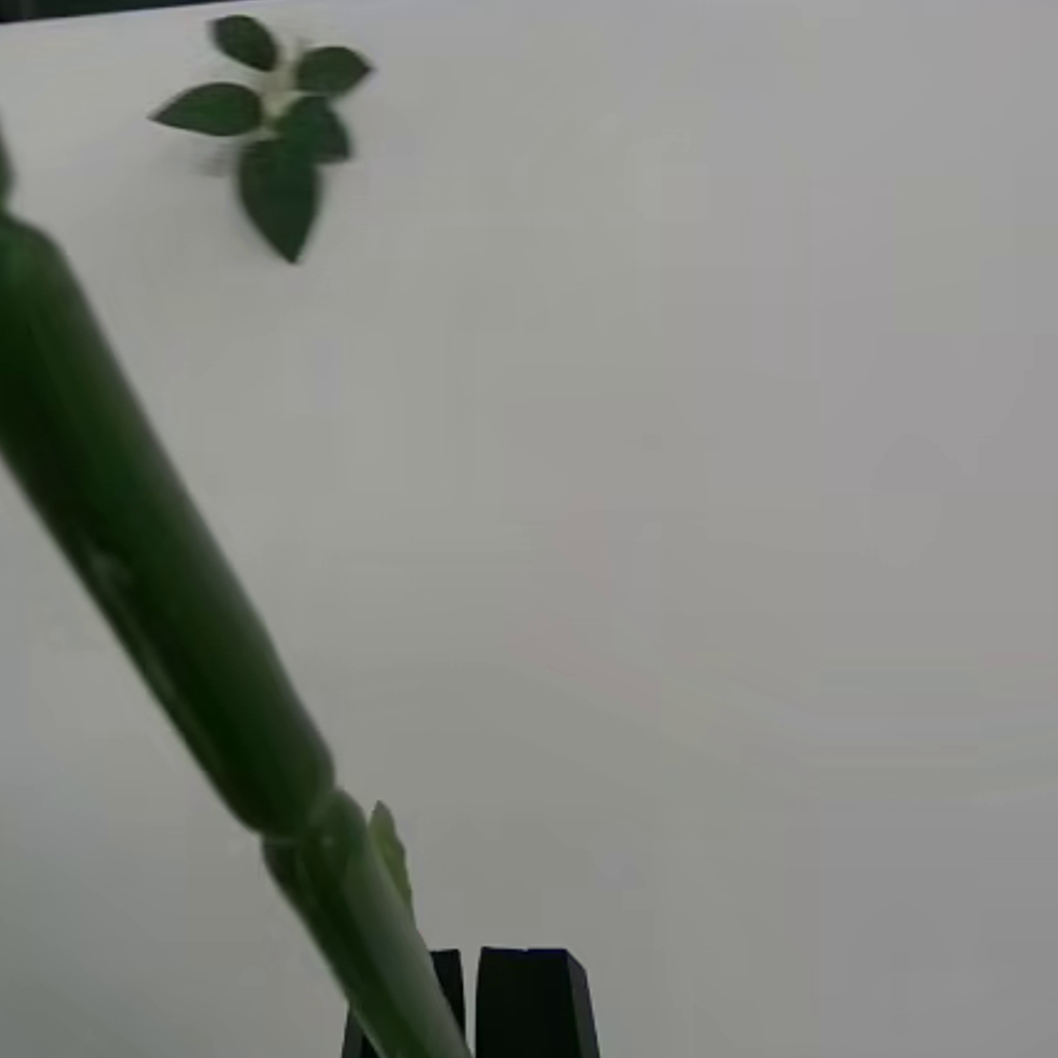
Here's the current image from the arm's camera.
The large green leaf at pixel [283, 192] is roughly four centimetres across.
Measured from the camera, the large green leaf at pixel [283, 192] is forty-nine centimetres away.
